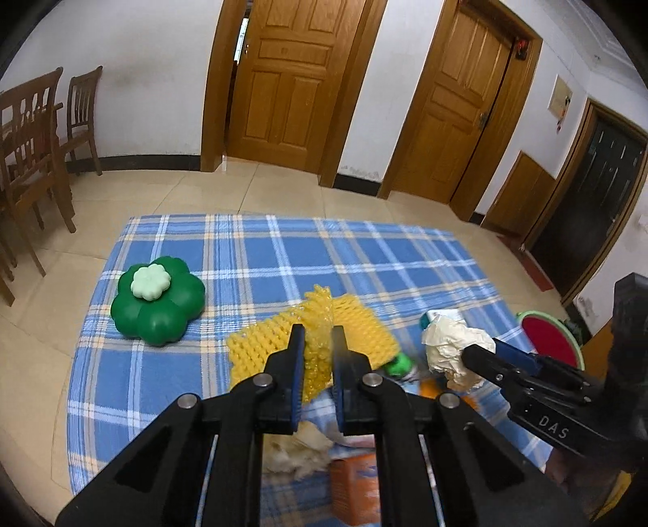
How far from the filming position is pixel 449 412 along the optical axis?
5.7cm

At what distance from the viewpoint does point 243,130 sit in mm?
1661

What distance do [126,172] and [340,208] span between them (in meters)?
1.699

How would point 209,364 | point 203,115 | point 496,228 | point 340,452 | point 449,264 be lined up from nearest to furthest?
1. point 340,452
2. point 209,364
3. point 449,264
4. point 203,115
5. point 496,228

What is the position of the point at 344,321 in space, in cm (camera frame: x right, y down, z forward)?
(1.8, 4.2, 19.4)

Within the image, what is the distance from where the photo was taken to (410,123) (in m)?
1.429

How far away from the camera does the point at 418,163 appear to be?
1862 mm

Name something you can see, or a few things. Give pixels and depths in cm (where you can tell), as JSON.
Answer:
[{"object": "yellow foam fruit net", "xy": [320, 324]}, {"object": "green flower-shaped container", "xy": [158, 300], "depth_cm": 17.4}]

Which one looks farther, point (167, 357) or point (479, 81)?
point (479, 81)

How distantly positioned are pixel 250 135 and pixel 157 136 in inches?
28.66

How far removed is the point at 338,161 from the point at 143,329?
5.470 feet

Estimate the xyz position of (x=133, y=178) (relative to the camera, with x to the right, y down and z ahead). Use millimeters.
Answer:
(-1355, -644, 1340)

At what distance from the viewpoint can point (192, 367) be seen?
168 millimetres

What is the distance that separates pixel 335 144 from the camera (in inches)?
59.90

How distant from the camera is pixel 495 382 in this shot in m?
0.130

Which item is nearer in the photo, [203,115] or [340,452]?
[340,452]

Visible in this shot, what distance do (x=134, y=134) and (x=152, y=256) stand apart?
182.0 centimetres

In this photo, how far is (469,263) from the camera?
0.383 meters
